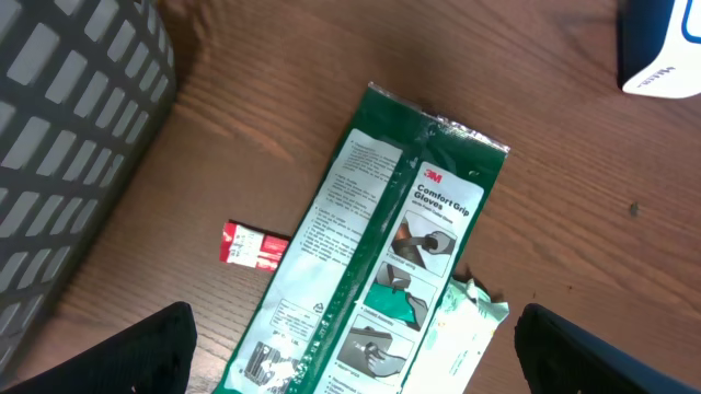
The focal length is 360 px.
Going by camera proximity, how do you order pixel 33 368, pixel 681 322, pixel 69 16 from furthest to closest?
pixel 681 322 → pixel 33 368 → pixel 69 16

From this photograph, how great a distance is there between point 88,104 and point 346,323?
9.09 inches

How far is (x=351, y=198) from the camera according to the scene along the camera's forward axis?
0.990ft

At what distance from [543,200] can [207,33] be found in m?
0.361

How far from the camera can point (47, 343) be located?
0.283 m

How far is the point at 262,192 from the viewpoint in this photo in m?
0.318

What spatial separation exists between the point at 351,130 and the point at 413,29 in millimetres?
133

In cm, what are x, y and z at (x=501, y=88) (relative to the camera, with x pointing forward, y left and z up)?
(35.9, -15.0, 11.2)

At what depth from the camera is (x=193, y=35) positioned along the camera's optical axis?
1.078ft

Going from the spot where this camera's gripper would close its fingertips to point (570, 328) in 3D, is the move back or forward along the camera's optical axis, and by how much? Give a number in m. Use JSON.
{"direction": "back", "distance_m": 0.020}

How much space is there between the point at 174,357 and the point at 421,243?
23.3cm

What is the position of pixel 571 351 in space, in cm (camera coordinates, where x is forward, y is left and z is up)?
(7.1, -4.4, -3.1)

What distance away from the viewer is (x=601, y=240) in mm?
351

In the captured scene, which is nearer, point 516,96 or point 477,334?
point 477,334

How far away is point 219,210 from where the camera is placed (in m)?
0.312

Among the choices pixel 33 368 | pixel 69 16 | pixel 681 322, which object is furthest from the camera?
pixel 681 322

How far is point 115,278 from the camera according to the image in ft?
0.968

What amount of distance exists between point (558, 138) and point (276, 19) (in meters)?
0.304

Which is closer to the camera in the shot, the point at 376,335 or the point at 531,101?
the point at 376,335

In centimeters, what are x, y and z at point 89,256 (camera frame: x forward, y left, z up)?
(29.5, 22.1, -4.9)

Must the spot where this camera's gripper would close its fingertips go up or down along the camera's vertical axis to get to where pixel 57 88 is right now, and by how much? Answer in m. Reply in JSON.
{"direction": "up", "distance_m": 0.090}

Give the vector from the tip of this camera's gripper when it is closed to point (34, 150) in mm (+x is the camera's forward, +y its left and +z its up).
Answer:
(88, 166, 59)

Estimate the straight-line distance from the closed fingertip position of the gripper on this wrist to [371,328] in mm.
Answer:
205

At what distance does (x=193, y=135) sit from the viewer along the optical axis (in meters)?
0.317

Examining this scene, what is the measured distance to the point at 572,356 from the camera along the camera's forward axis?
0.070 meters

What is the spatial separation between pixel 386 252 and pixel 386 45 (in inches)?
7.99

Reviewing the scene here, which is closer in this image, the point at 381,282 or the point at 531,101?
the point at 381,282
